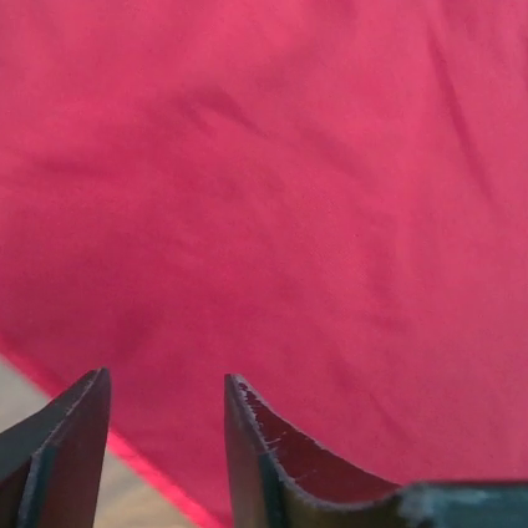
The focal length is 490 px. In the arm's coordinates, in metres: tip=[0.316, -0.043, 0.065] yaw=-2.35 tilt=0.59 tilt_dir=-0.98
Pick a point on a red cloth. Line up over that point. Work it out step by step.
Red cloth: at (315, 198)
Going straight down, the gripper lands at: (152, 327)
Offset right in the image ~ 0.067 m
Offset up in the image ~ 0.052 m
Image right, in the arm's axes = (cos(yaw), sin(yaw)) = (cos(-2.35), sin(-2.35)) = (-0.703, -0.711)
Image up, in the arm's axes = (-sin(yaw), cos(yaw)) = (0.711, -0.703)
Move = offset right * image right + offset up * image up = 0.067 * (-0.703, -0.711) + 0.052 * (0.711, -0.703) = (-0.010, -0.084) m
Goal = tip + move = (0.316, -0.043) + (-0.010, -0.084) = (0.306, -0.127) m
Distance to move = sqrt((-0.010)**2 + (-0.084)**2) = 0.085 m
Already lined up (within 0.02 m)? 0.085 >= 0.02, so no
